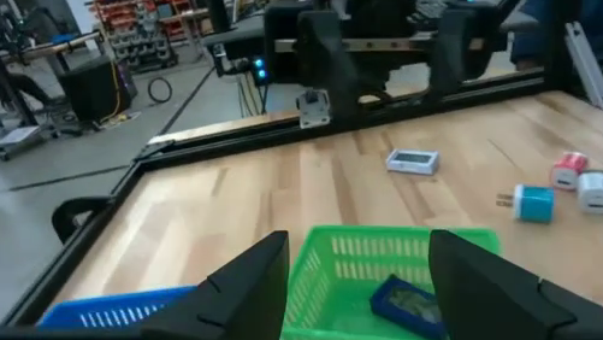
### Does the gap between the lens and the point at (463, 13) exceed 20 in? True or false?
false

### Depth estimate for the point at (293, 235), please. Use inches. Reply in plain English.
That's 17.1 in.

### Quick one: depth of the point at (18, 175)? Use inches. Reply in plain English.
Roughly 133.7 in from the viewpoint.

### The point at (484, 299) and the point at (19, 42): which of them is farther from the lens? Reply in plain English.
The point at (19, 42), I'd say.

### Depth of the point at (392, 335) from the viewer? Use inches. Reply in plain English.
Maybe 11.4 in.

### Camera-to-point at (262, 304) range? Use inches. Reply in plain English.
Its depth is about 3.0 in.

